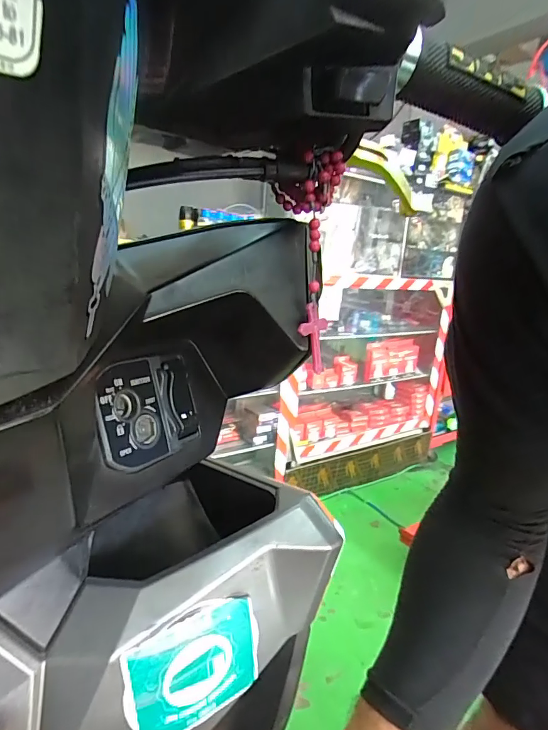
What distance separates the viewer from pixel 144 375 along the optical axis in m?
0.230

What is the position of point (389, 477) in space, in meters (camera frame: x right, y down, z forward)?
(0.597, 0.578, 2.219)

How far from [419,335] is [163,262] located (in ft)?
6.817

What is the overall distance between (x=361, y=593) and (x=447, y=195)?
168.9 cm

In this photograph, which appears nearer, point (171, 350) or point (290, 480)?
point (171, 350)

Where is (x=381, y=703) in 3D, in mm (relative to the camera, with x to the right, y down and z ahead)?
(83, 263, 335)

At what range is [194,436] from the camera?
0.842ft

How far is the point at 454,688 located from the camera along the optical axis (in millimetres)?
325

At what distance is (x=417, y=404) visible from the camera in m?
2.297

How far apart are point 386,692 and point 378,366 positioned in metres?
1.736

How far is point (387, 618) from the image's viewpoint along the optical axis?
1.321 metres

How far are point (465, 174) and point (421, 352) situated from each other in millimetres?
840

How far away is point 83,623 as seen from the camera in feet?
0.739

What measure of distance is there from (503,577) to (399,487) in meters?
1.932

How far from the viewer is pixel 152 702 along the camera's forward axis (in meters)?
0.231

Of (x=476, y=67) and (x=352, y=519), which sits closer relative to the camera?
(x=476, y=67)

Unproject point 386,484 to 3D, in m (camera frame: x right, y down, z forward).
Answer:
(0.566, 0.604, 2.175)

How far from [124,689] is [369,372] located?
185.7 cm

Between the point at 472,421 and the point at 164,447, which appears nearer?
the point at 164,447

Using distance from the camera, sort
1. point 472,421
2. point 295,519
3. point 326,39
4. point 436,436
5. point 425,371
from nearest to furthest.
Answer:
point 326,39 → point 295,519 → point 472,421 → point 425,371 → point 436,436

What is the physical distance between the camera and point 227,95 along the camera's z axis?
0.190 meters

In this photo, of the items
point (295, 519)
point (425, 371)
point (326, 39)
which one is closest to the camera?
point (326, 39)

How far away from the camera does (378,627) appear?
4.223ft
